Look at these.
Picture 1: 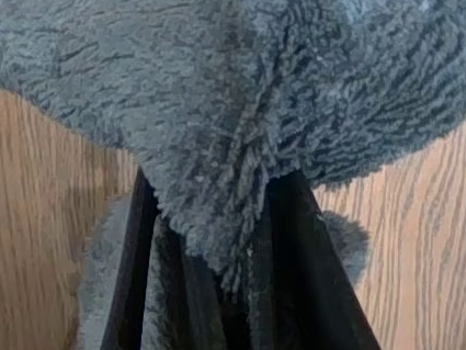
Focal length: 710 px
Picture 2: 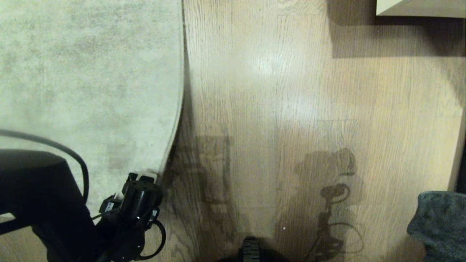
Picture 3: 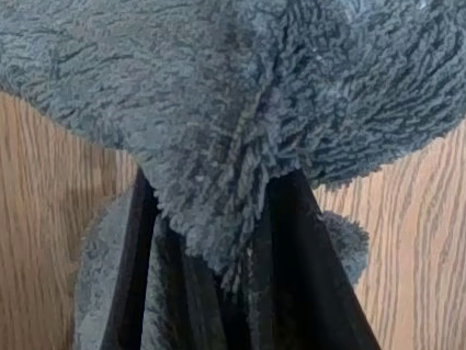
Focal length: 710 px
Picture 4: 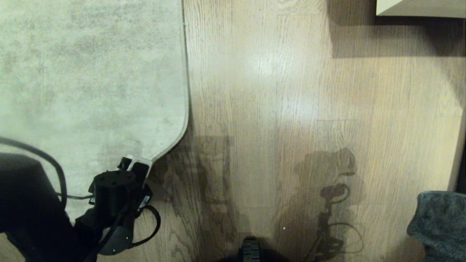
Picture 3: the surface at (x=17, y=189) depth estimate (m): 0.502
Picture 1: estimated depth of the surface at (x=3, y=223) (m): 0.512
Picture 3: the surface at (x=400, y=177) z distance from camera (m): 0.528
